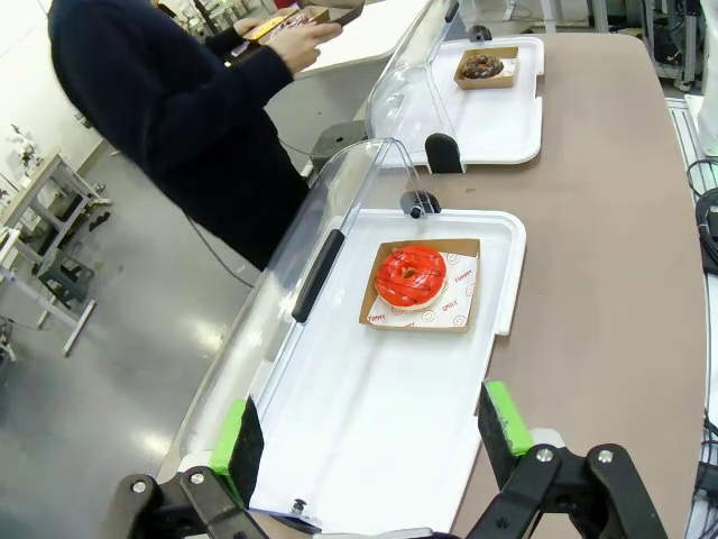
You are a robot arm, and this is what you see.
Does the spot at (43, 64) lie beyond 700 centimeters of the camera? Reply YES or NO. NO
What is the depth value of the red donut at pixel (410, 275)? roughly 52.1 centimeters
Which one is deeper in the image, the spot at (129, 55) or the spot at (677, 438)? the spot at (129, 55)
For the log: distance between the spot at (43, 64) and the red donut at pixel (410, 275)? roughly 567.5 centimeters
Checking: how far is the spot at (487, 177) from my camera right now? roughly 61.0 centimeters
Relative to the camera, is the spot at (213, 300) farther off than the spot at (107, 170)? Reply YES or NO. NO
